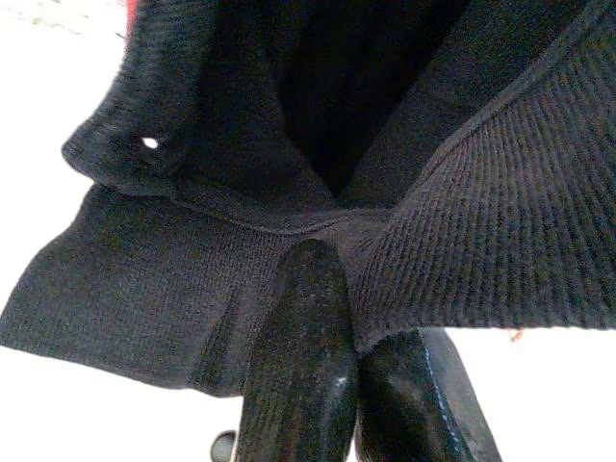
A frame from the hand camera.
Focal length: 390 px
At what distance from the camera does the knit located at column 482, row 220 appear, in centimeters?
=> About 5.8 cm.
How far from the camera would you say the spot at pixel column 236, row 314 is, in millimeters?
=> About 102 mm.
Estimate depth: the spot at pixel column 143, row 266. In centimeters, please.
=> Roughly 10.4 cm.
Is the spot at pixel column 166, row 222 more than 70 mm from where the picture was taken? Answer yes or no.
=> Yes.
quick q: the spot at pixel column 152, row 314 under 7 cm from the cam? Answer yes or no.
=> No.
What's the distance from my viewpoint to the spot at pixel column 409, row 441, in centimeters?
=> The spot at pixel column 409, row 441 sits about 5.5 cm away.
